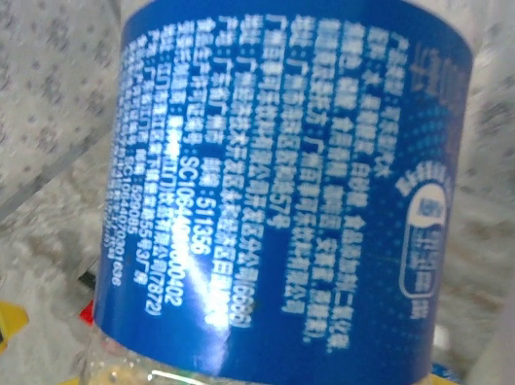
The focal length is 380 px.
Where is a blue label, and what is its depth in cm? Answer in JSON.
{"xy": [287, 130], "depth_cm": 5.2}
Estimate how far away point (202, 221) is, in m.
0.055
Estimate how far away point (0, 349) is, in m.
0.290
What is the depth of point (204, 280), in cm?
5.4
